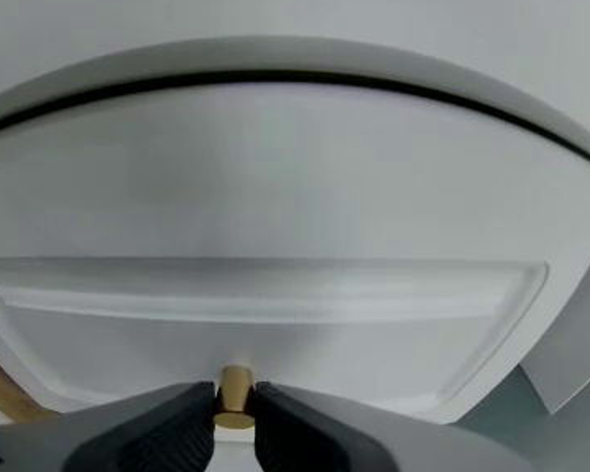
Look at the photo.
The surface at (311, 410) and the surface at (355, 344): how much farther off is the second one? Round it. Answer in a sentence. The surface at (355, 344) is more remote from the camera than the surface at (311, 410) by 2 centimetres.
